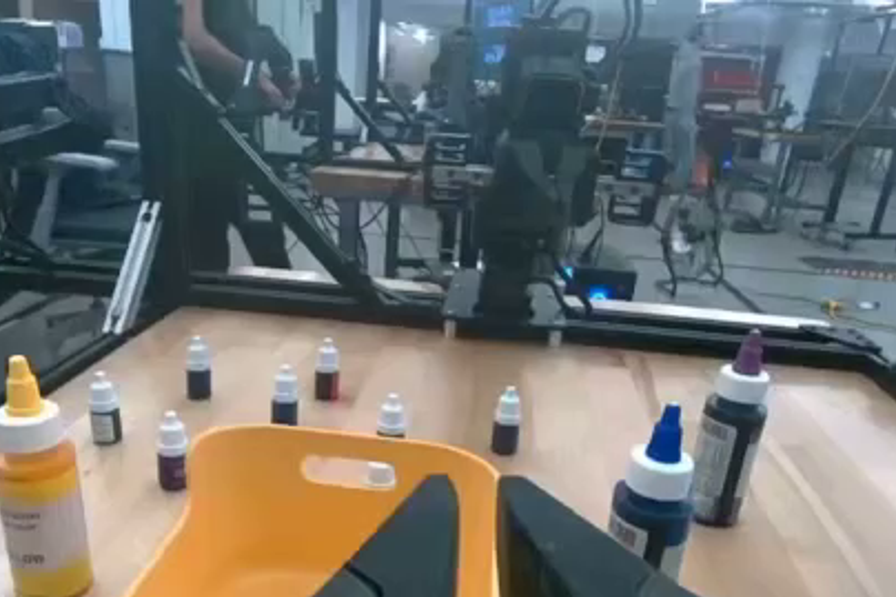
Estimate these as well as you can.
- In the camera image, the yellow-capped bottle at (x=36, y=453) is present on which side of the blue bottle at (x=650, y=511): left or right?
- left
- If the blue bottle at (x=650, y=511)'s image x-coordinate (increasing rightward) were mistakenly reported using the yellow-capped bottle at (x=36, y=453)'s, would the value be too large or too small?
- too small
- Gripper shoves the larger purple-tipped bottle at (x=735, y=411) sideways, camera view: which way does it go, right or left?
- right
